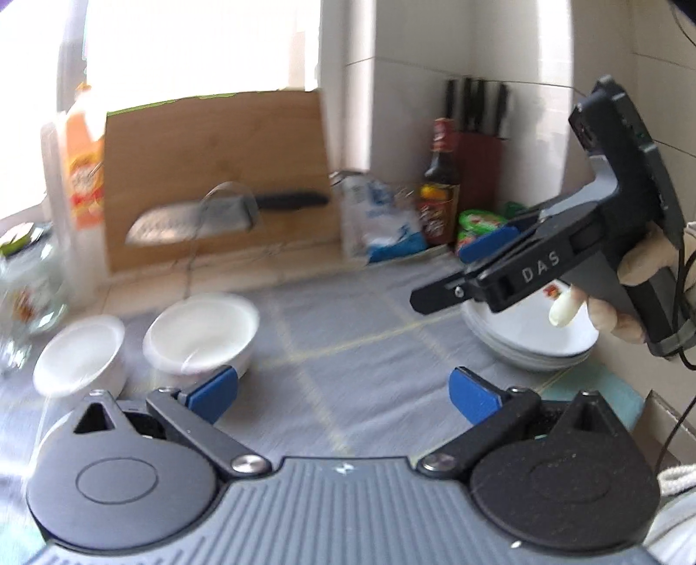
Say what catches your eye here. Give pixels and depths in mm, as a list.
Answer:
- knife block (478, 161): 531 mm
- dark sauce bottle (439, 191): 522 mm
- grey mat (348, 330): 375 mm
- wooden cutting board (217, 174): 413 mm

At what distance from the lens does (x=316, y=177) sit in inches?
18.54

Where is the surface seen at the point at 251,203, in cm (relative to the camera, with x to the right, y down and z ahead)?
(-12.9, -12.3, 42.4)

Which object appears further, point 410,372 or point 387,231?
point 387,231

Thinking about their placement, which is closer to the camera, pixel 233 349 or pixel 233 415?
pixel 233 415

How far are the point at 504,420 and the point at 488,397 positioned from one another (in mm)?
24

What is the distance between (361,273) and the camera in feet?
1.63

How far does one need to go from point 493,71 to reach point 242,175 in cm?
54.4

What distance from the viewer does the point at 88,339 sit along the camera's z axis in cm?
26.9

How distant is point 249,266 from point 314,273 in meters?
0.11

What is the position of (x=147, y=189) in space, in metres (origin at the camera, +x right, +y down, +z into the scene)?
(-0.275, -0.143, 0.375)

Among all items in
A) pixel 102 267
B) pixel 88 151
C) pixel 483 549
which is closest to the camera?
pixel 483 549

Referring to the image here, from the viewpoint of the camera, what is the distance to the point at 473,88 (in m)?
0.52

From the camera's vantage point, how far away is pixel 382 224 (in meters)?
0.52

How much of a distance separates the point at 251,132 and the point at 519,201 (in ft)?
1.62

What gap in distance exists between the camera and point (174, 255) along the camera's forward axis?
15.85 inches

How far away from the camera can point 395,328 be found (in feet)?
1.25

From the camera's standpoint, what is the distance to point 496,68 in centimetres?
49.7
